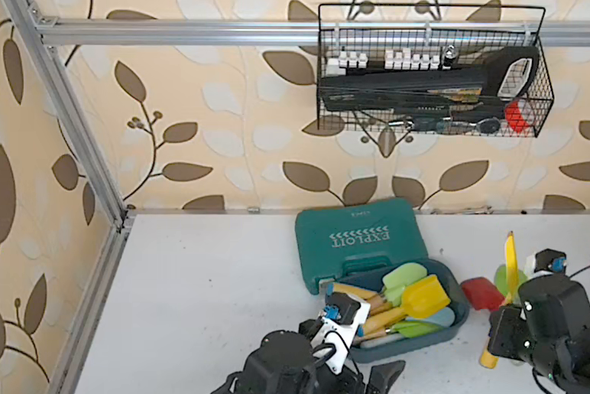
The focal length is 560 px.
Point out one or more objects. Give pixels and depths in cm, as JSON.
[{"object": "green storage box", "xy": [347, 243], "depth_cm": 110.8}, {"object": "black tool in basket", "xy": [484, 82], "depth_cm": 82.1}]
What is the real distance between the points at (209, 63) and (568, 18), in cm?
61.8
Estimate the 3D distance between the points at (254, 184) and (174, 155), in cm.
17.4
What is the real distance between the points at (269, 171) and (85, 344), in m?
0.49
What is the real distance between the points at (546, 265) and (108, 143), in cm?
88.3
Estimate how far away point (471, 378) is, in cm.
98.4
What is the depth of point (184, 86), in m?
1.04
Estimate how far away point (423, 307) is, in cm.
105.1
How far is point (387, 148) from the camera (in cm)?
114.4
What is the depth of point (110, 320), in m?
1.08
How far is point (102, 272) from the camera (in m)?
1.19
